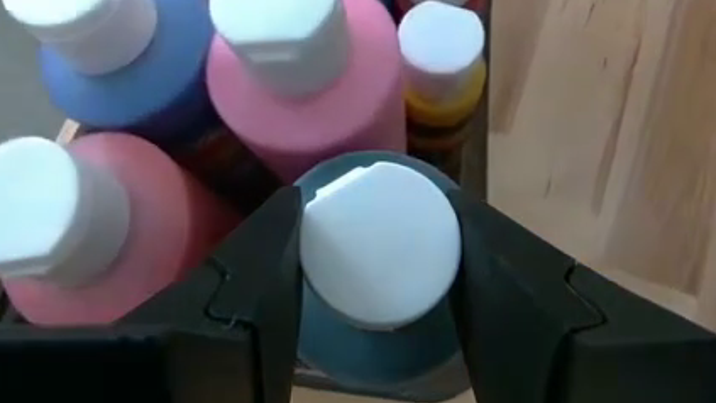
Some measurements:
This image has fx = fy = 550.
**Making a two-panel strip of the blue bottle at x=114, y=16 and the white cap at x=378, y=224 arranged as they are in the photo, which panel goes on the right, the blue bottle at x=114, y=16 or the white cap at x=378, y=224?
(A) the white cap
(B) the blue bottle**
(A)

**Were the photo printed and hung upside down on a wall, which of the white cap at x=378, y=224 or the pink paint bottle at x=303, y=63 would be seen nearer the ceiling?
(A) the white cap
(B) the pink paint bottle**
(A)

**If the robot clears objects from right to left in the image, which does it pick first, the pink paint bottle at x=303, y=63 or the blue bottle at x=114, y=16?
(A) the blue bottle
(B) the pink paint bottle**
(B)

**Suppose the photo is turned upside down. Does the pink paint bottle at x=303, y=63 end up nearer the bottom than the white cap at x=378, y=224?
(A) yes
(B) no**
(A)

